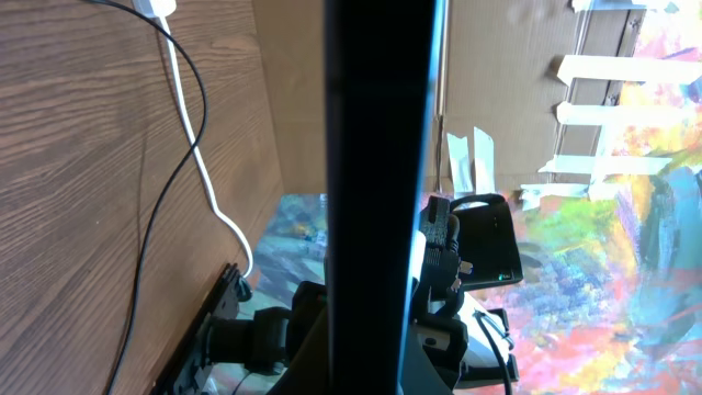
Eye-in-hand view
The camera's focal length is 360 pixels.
Query: Tell me the distance between pixel (466, 46) and pixel (184, 127).
[A] 112.3 centimeters [B] 64.8 centimeters
Result: [B] 64.8 centimeters
Query: How distant is pixel (177, 113) from pixel (78, 313)?
[A] 62.9 centimeters [B] 29.0 centimeters
Result: [B] 29.0 centimeters
Query: How far is it from pixel (309, 18) over to pixel (550, 234)?
[A] 90.2 centimeters [B] 49.2 centimeters
Result: [A] 90.2 centimeters
